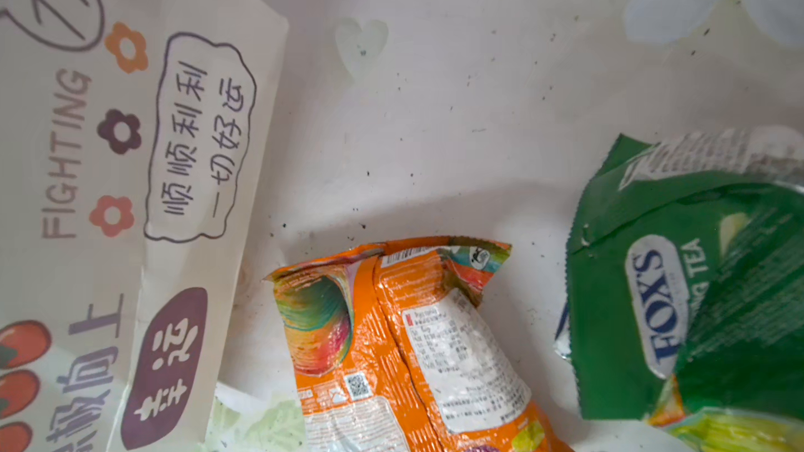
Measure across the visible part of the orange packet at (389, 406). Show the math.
Real size ≈ 10.7 cm
Edge pixels: (306, 423), (521, 380)
Size in the image = √((521 - 306)² + (423 - 380)²) = 219 px
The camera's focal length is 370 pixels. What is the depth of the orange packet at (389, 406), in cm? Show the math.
Depth = focal length × real size / size in the image = 370 × 10.7 / 219 = 18.1 cm
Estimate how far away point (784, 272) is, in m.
0.11
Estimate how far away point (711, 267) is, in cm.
11.3
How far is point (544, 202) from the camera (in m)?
0.20
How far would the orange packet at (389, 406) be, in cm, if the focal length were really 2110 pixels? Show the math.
Depth = focal length × real size / size in the image = 2110 × 10.7 / 219 = 103.1 cm
